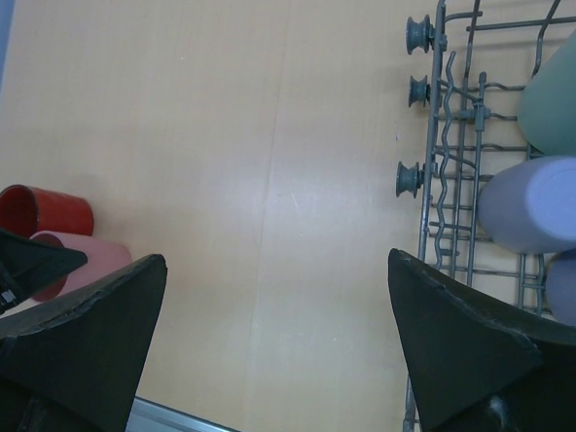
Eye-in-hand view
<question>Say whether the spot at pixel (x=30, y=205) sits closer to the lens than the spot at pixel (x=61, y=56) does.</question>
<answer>yes</answer>
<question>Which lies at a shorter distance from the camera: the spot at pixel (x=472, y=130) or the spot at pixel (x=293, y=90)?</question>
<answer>the spot at pixel (x=472, y=130)</answer>
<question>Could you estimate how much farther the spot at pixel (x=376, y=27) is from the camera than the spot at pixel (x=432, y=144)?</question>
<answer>11.5 cm</answer>
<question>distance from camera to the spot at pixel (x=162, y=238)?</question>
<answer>48.1 cm</answer>
